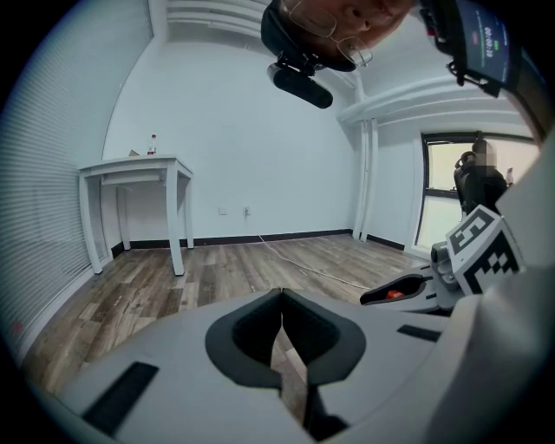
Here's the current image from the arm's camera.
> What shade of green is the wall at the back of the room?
The wall is white, not green.
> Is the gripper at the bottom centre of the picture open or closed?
Closed, or nearly so
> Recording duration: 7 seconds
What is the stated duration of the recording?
The stated duration of the recording is 7 seconds.
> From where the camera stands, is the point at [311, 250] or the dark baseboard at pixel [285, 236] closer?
the point at [311, 250]
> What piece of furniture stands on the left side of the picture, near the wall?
A white table
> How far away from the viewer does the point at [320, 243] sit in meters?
1.68 meters
